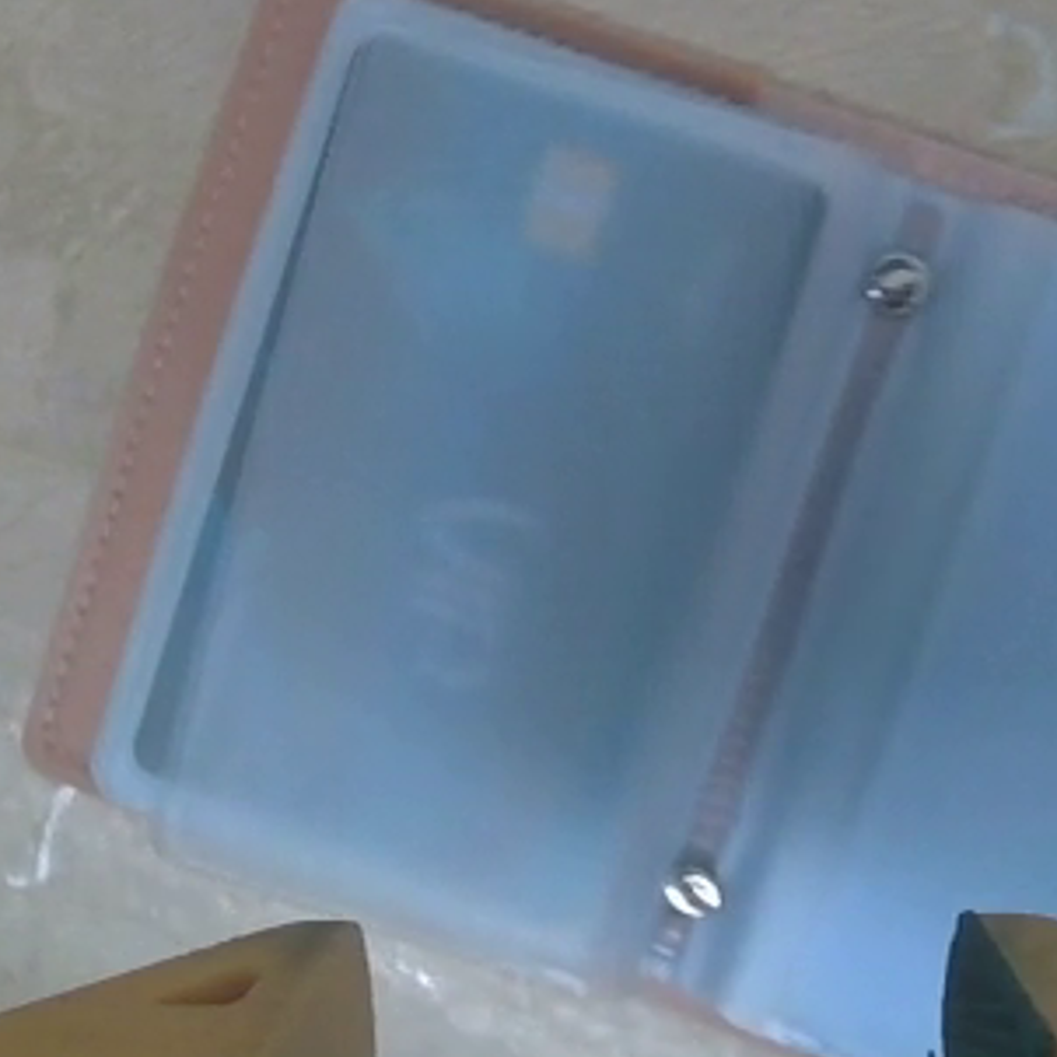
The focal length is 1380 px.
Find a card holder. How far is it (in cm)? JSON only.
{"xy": [708, 544], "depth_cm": 15.5}
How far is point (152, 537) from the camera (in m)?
0.17
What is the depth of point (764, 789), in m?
0.16
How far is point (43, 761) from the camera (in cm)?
17.0
